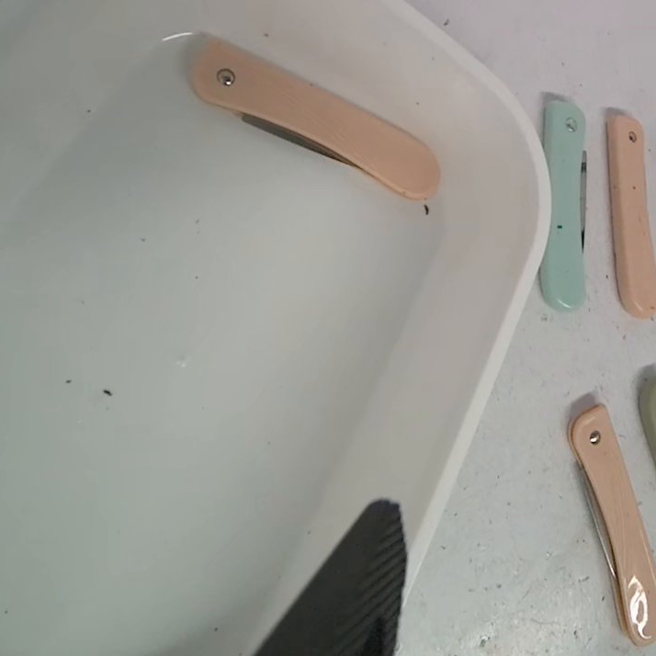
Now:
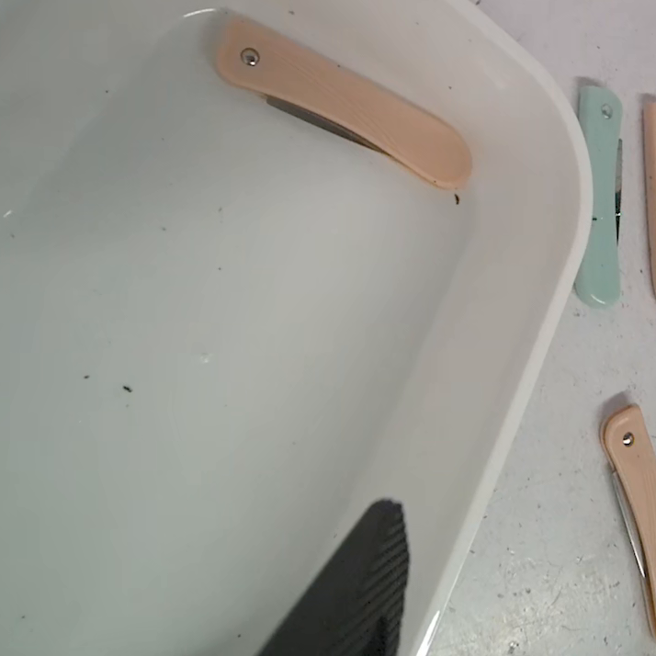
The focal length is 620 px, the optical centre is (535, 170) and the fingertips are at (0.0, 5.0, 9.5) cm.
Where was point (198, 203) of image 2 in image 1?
[176, 215]
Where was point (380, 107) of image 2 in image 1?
[352, 122]
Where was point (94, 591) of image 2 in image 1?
[76, 586]
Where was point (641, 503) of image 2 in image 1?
[609, 499]
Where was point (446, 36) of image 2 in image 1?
[411, 55]
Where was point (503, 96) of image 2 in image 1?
[468, 112]
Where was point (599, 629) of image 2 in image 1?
[569, 623]
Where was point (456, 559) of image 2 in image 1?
[424, 555]
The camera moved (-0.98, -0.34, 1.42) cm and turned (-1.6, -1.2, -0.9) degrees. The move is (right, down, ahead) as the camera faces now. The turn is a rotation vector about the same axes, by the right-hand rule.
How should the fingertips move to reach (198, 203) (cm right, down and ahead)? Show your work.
In image 1: (176, 215)
Lens distortion: small, but non-square pixels can throw off triangulation
Depth by eye ≈ 20.6 cm
Right of the camera = (x - centre x) · depth / focal length = (198 - 535) · 20.6 / 620 = -11.2 cm
Down from the camera = (y - centre y) · depth / focal length = (203 - 170) · 20.6 / 620 = 1.1 cm
Offset = (right, down, depth) - fingertips = (-11.2, 1.1, 20.6) - (0.0, 5.0, 9.5) = (-11.2, -3.9, 11.1) cm
Would the fingertips close on that exact spot? no
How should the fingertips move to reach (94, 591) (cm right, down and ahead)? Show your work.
In image 1: (76, 586)
Lens distortion: small
Corrected for the turn = (76, 586) rotated by (1.6, 1.2, 0.9) degrees = (98, 549)
Parallax in y = 549 - 591 = -42 px
Pixels from centre = 549 - 170 = 379 px
Depth = (focal length · move down - pixels from centre · move ahead) / parallax = (620 · (-0.34) - 379 · 1.42) / (-42) = (-210.8 - 538.18) / (-42) = -748.98 / (-42) = 17.8 cm
Right of the camera ≈ -12.8 cm
Down from the camera ≈ 11.4 cm
Offset = (right, down, depth) - fingertips = (-12.8, 11.4, 17.8) - (0.0, 5.0, 9.5) = (-12.8, 6.4, 8.3) cm
Would the fingertips close on that exact spot? no
